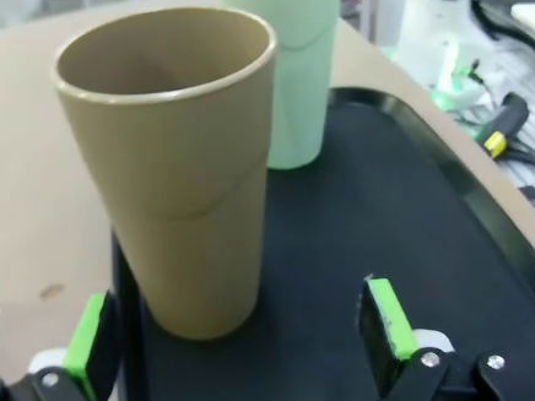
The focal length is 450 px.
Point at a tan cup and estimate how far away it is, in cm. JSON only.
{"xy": [194, 55], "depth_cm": 20.7}
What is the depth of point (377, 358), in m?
0.109
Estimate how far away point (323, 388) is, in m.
0.202
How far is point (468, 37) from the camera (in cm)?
62.7
